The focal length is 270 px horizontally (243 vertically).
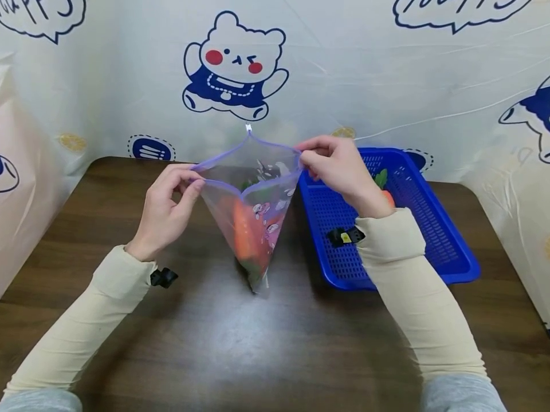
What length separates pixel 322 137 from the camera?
0.373 m

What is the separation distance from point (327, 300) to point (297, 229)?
178 mm

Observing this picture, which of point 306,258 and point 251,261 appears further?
point 306,258

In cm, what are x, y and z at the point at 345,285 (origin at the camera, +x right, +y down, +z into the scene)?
(10.9, 14.0, 43.3)

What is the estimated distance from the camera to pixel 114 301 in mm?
307

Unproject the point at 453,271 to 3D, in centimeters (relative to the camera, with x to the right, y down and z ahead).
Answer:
(31.4, 12.8, 50.4)

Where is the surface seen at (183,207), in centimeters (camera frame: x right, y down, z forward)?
(-11.7, 0.3, 33.7)

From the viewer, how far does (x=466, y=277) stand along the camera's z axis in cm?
46.4

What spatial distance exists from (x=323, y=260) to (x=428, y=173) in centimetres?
46.4

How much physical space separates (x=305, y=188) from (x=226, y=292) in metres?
0.269

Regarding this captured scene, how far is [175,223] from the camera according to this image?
330 mm

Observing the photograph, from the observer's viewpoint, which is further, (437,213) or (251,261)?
(437,213)

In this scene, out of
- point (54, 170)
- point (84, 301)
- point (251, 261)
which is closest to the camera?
point (84, 301)

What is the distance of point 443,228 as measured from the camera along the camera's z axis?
1.753 feet

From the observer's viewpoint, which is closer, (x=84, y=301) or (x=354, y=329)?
(x=84, y=301)

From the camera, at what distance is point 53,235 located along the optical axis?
1.779ft

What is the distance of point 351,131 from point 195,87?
1.113 feet

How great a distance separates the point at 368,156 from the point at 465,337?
1.516 ft

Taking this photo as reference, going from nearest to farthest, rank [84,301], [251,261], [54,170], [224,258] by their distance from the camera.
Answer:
1. [84,301]
2. [251,261]
3. [224,258]
4. [54,170]

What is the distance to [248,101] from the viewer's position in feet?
1.746

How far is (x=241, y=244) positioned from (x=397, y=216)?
0.849 ft

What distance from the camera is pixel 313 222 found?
1.645 ft

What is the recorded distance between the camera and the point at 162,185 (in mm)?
321
